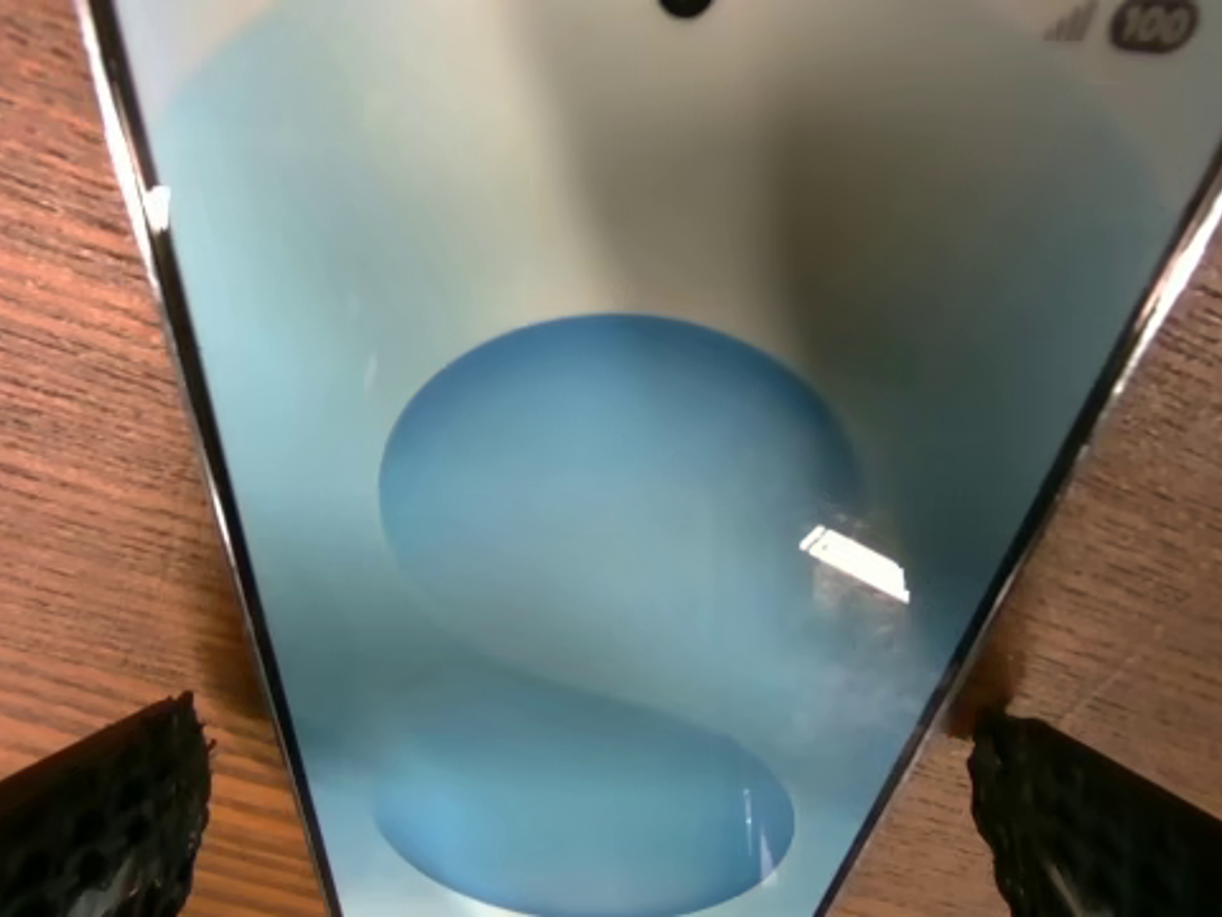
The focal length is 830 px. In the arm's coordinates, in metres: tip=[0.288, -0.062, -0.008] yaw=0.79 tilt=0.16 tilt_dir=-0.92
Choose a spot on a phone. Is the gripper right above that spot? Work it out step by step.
Phone: pixel (668, 291)
Where the gripper would land: (602, 731)
Error right in the picture ≈ 0.005 m
Error up in the picture ≈ 0.057 m
Picture right, in the arm's axes = (cos(yaw), sin(yaw)) = (cos(0.79), sin(0.79)) = (0.704, 0.710)
Picture up, in the arm's axes = (-sin(yaw), cos(yaw)) = (-0.710, 0.704)
Move = error right * picture right + error up * picture up = 0.005 * (0.704, 0.710) + 0.057 * (-0.710, 0.704) = (-0.037, 0.044) m
Goal = tip + move = (0.288, -0.062) + (-0.037, 0.044) = (0.251, -0.018) m
Distance to move = sqrt((-0.037)^2 + 0.044^2) = 0.057 m
Lined up (within 0.02 m)? 0.057 >= 0.02, so no
